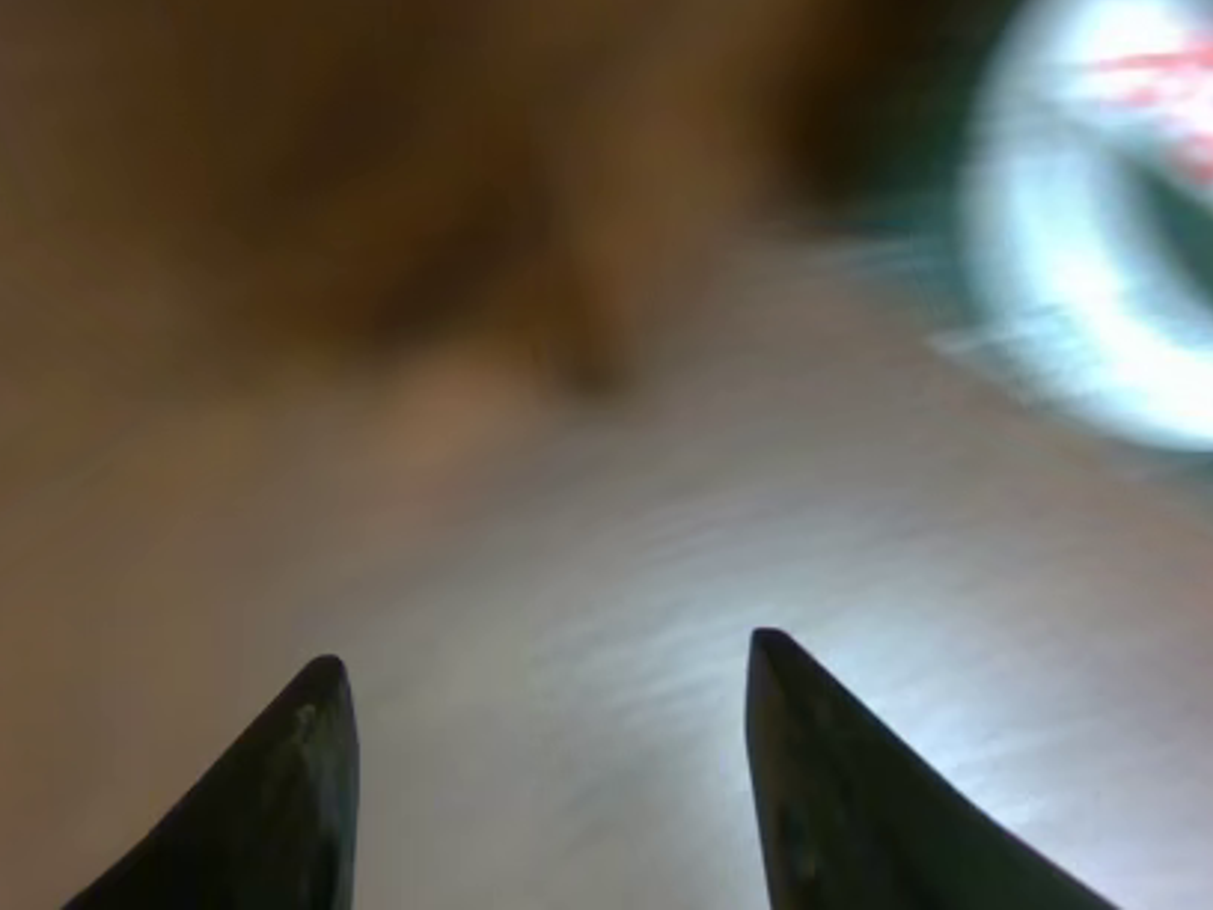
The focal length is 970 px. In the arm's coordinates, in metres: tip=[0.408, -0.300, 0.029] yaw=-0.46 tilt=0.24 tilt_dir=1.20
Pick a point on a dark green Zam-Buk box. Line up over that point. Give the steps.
Dark green Zam-Buk box: at (1166, 200)
Where the gripper would land: (526, 582)
Error right in the picture ≈ 0.075 m
Error up in the picture ≈ 0.051 m
Picture right, in the arm's axes = (cos(yaw), sin(yaw)) = (cos(-0.46), sin(-0.46)) = (0.896, -0.444)
Picture up, in the arm's axes = (-sin(yaw), cos(yaw)) = (0.444, 0.896)
Move = error right * picture right + error up * picture up = 0.075 * (0.896, -0.444) + 0.051 * (0.444, 0.896) = (0.090, 0.012) m
Target = tip + move = (0.408, -0.300) + (0.090, 0.012) = (0.498, -0.288) m
Length of the move = sqrt(0.090^2 + 0.012^2) = 0.091 m
Lined up already (within 0.02 m)? 0.091 >= 0.02, so no
